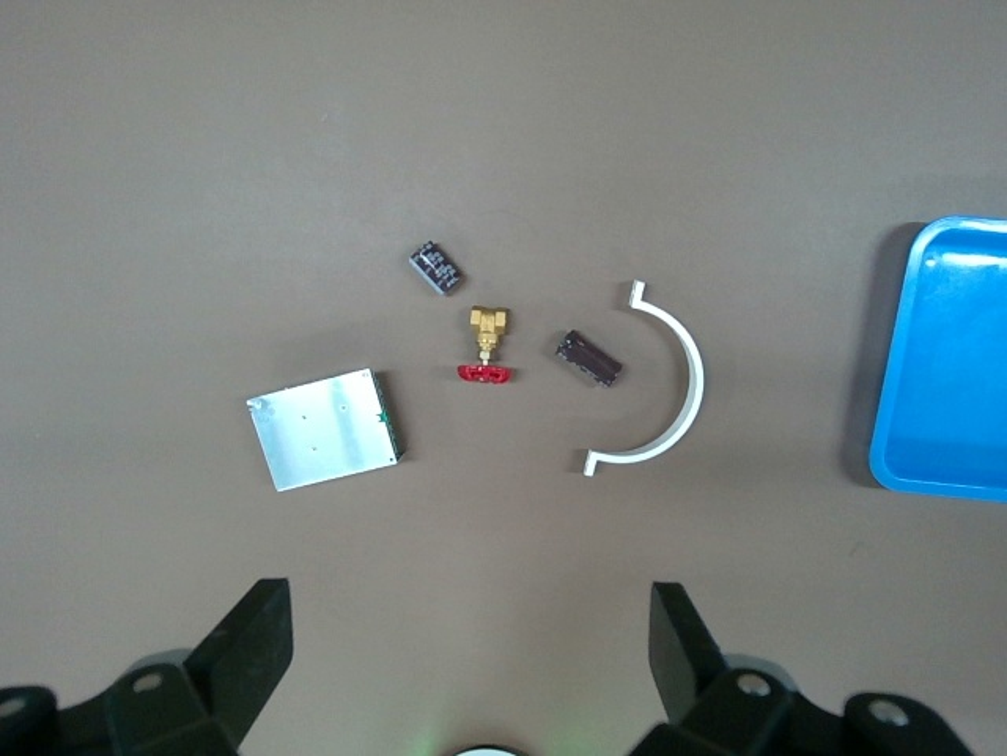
> In a right-to-left scan of the image, is the metal plate at column 323, row 429 met after or before the midpoint?
after
> Would taping a card over the left half of the image leave the metal plate at column 323, row 429 mostly uncovered?
no
